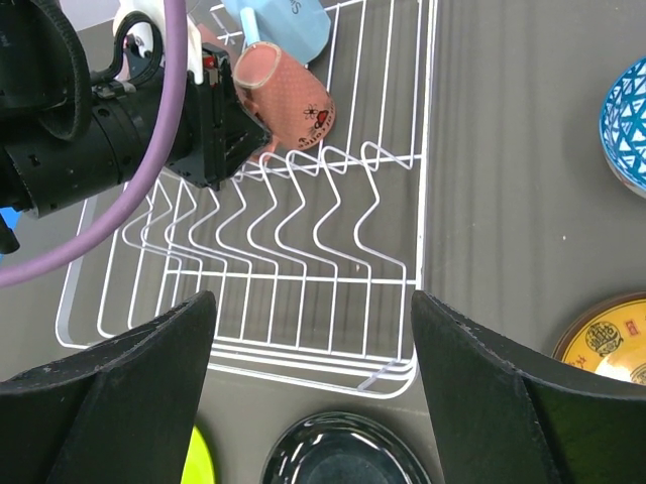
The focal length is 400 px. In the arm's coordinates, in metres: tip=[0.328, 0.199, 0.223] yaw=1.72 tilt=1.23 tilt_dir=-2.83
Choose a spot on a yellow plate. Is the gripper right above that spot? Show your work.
Yellow plate: pixel (604, 343)
Going straight down, the gripper lands at: (416, 343)
Offset right in the picture ≈ 0.132 m
Offset up in the picture ≈ -0.005 m
Picture right, in the arm's axes = (cos(yaw), sin(yaw)) = (cos(1.72), sin(1.72)) = (-0.149, 0.989)
Picture up, in the arm's axes = (-sin(yaw), cos(yaw)) = (-0.989, -0.149)
Move = offset right · picture right + offset up · picture up = 0.132 · (-0.149, 0.989) + (-0.005) · (-0.989, -0.149) = (-0.015, 0.131) m
Goal = tip + move = (0.328, 0.199) + (-0.015, 0.131) = (0.313, 0.330) m
Length of the move = √((-0.015)² + 0.131²) = 0.132 m
Lined up (within 0.02 m)? 0.132 ≥ 0.02, so no
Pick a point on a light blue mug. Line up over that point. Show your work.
Light blue mug: pixel (293, 24)
Going straight down, the gripper lands at: (416, 343)
Offset right in the picture ≈ -0.081 m
Offset up in the picture ≈ 0.294 m
Picture right, in the arm's axes = (cos(yaw), sin(yaw)) = (cos(1.72), sin(1.72)) = (-0.149, 0.989)
Picture up, in the arm's axes = (-sin(yaw), cos(yaw)) = (-0.989, -0.149)
Move = offset right · picture right + offset up · picture up = -0.081 · (-0.149, 0.989) + 0.294 · (-0.989, -0.149) = (-0.279, -0.124) m
Goal = tip + move = (0.328, 0.199) + (-0.279, -0.124) = (0.049, 0.075) m
Length of the move = √((-0.279)² + (-0.124)²) = 0.305 m
Lined up before moving (within 0.02 m)? 0.305 ≥ 0.02, so no
